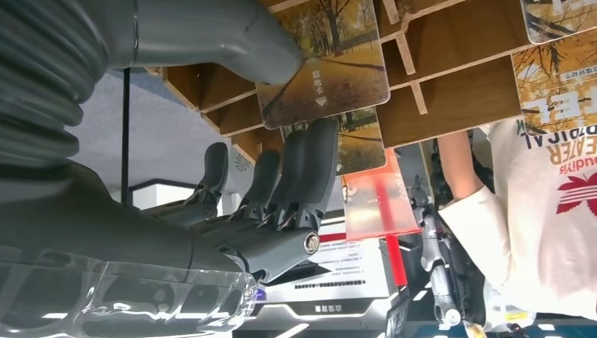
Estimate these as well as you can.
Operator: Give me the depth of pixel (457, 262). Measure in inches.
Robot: 69.2
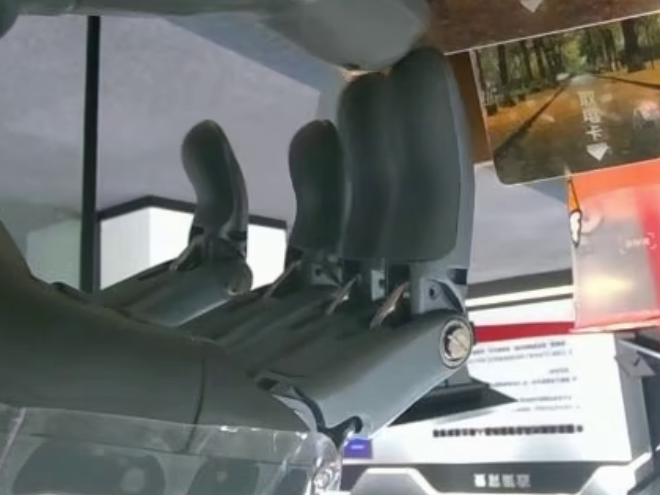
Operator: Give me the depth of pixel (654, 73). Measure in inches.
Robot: 5.9
